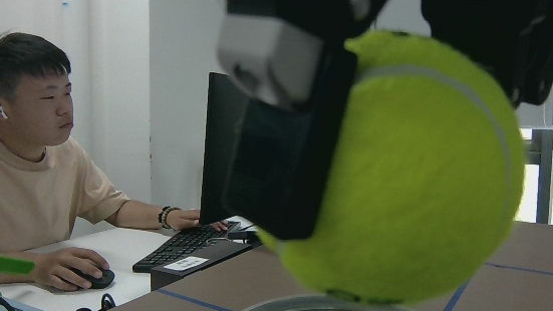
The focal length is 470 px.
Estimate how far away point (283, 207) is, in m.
0.088
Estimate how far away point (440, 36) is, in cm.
14.9
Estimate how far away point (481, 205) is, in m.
0.098
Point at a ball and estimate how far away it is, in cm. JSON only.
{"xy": [420, 203], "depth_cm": 9.1}
